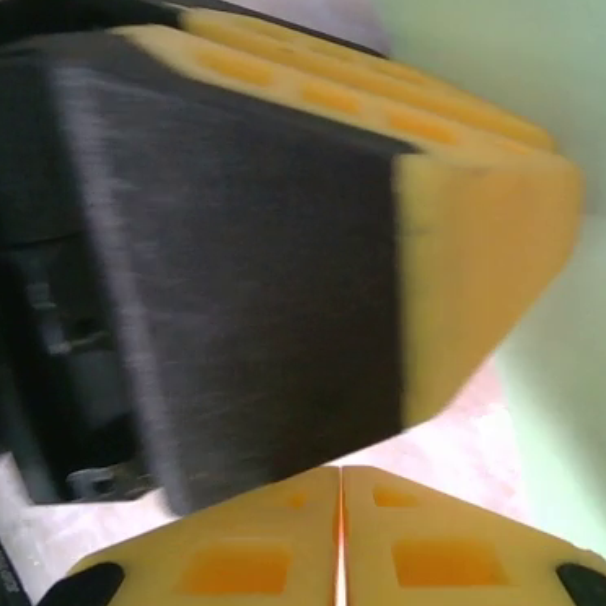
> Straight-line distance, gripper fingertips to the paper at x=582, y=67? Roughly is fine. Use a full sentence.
The paper at x=582, y=67 is located 8 centimetres from the end effector's fingertips.
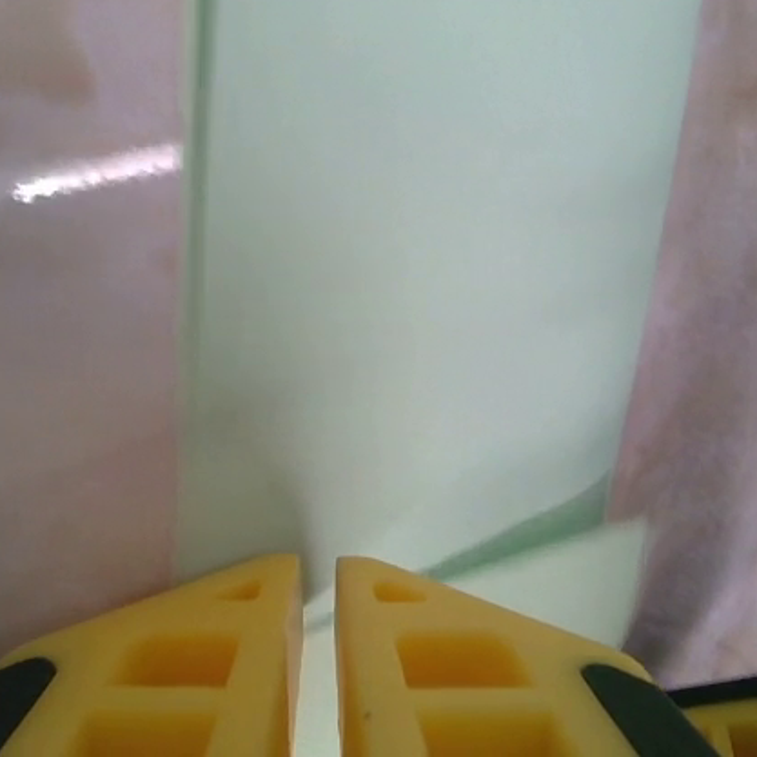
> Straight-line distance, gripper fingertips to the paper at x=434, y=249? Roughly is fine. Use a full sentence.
The paper at x=434, y=249 is located 5 centimetres from the end effector's fingertips.
